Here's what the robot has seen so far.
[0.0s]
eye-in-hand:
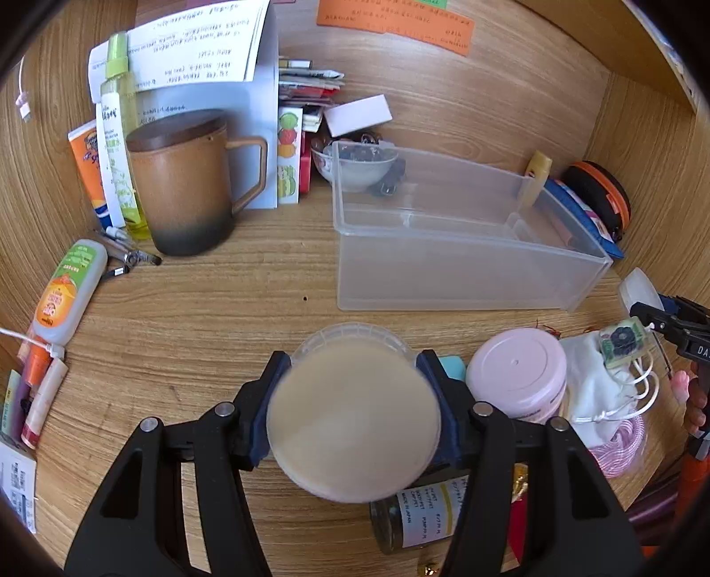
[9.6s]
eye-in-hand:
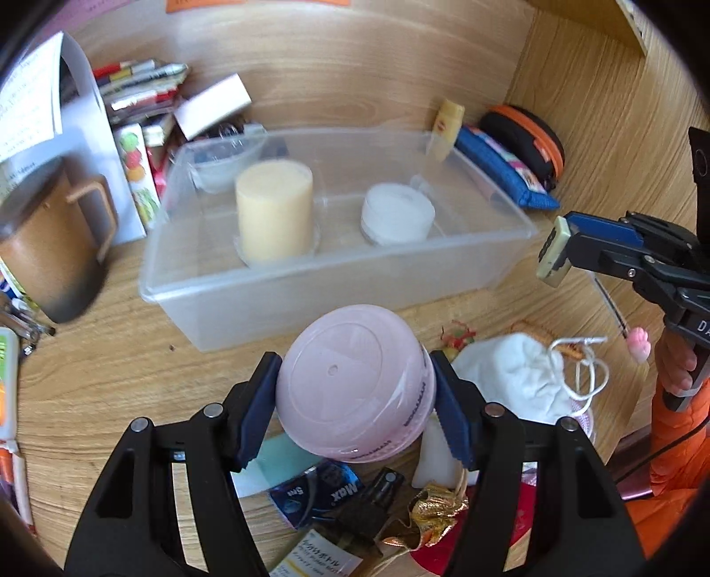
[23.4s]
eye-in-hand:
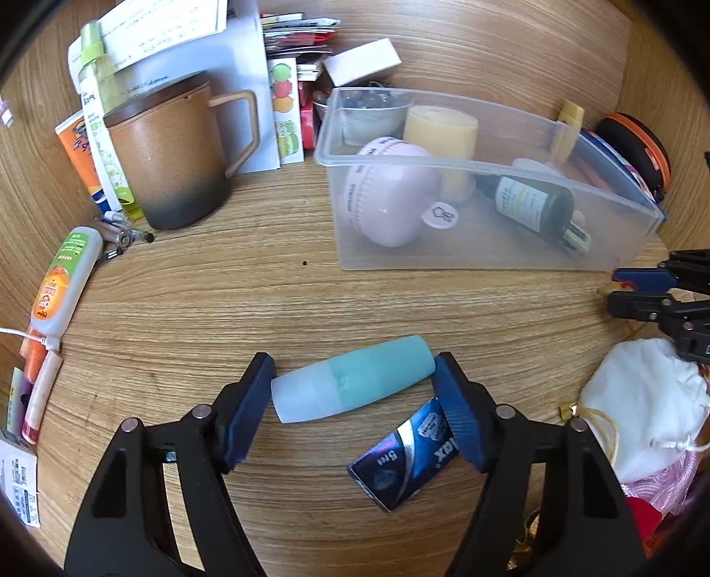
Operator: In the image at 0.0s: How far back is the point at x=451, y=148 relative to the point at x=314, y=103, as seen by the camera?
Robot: by 14.5 cm
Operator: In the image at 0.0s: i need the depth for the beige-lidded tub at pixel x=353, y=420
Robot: Approximately 8.1 cm.
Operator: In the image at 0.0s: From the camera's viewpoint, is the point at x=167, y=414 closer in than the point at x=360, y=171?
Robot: Yes.
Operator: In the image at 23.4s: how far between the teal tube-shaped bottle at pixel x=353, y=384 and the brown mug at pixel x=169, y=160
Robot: 18.2 cm or so.
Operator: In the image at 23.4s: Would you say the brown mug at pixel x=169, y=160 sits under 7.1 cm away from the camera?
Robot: No.
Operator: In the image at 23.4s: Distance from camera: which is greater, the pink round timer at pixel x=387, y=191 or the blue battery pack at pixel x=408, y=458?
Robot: The farther one is the pink round timer.
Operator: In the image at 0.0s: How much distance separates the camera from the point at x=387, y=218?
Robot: Its depth is about 29.0 cm.
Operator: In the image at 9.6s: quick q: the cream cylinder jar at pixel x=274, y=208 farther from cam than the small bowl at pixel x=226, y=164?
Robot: No.
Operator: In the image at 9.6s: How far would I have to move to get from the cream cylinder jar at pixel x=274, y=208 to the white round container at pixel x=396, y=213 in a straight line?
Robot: Approximately 10.7 cm.
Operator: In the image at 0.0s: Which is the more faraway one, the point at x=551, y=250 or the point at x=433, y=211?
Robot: The point at x=433, y=211 is the farther one.
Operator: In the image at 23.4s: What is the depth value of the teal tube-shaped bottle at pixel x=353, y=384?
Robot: The teal tube-shaped bottle at pixel x=353, y=384 sits about 10.4 cm away.
